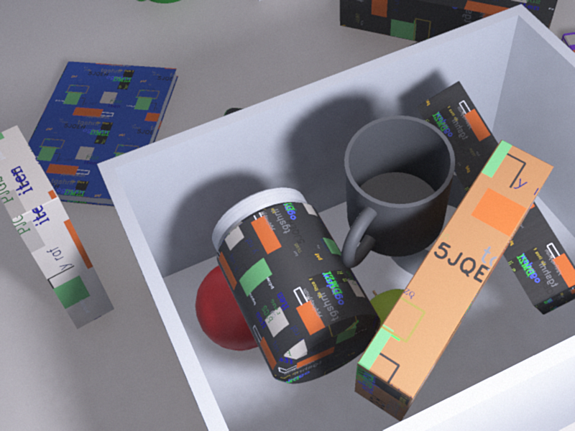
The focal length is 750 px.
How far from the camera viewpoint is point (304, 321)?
20.17 inches

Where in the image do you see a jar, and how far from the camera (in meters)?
(293,286), 0.525 meters

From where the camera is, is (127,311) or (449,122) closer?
(449,122)

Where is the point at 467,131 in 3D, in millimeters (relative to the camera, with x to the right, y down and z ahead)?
(146, -68, 605)

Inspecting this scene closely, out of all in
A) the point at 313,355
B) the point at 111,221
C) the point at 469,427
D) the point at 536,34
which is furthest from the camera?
the point at 111,221

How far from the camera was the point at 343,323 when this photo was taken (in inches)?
20.16

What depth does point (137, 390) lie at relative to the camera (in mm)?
657

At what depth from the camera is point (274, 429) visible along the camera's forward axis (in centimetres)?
62.5

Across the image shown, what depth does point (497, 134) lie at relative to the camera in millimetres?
779

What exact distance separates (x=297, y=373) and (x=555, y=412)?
0.650ft

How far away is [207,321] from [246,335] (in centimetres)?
3.5

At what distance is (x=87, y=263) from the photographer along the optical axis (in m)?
0.641

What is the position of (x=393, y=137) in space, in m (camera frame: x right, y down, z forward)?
(0.081, -0.060, 0.572)

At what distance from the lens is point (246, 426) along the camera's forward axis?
62.8 cm

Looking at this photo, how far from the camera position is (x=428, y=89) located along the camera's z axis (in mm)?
687

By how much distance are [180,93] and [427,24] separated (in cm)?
30.2

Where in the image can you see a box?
(534, 234)

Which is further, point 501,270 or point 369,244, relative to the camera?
point 501,270

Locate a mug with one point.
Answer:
(395, 177)

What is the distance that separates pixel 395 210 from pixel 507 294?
0.738 ft
